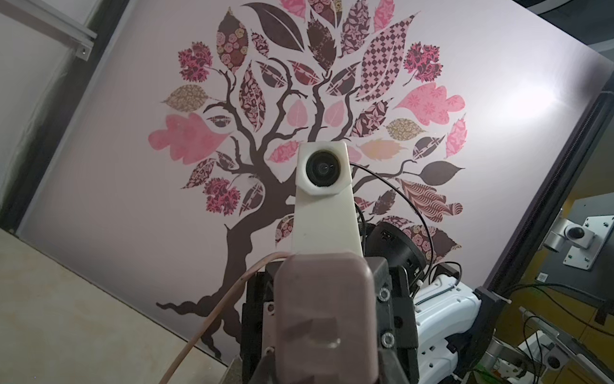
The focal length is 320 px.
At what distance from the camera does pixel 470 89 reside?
68.4 centimetres

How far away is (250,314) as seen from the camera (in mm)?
192

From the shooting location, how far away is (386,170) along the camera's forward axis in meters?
0.707

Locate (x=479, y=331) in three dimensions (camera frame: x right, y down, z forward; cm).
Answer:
(23.3, 17.6, 41.9)

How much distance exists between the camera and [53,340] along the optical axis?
0.527m

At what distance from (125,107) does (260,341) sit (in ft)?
2.437

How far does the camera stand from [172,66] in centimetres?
74.2

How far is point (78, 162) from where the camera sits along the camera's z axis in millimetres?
767

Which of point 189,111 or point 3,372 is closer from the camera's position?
point 3,372

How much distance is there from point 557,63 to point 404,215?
0.450 m

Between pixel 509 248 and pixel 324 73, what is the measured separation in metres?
0.546

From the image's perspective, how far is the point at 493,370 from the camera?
0.670 meters

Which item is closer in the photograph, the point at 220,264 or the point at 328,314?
the point at 328,314

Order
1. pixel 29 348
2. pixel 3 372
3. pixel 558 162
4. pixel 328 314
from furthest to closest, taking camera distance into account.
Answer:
pixel 558 162 > pixel 29 348 > pixel 3 372 > pixel 328 314

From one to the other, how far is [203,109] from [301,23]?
28.4cm

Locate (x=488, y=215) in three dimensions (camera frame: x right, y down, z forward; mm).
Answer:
(406, 49, 690)

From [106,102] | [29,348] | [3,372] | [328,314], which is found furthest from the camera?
[106,102]

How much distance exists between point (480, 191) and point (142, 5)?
85.7 centimetres

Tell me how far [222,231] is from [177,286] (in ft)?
0.528

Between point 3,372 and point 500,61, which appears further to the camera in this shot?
point 500,61

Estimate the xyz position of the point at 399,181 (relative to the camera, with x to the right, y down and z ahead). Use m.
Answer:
(0.208, -0.023, 0.705)

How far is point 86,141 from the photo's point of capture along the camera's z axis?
76.4cm

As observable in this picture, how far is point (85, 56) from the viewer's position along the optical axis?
0.721 m
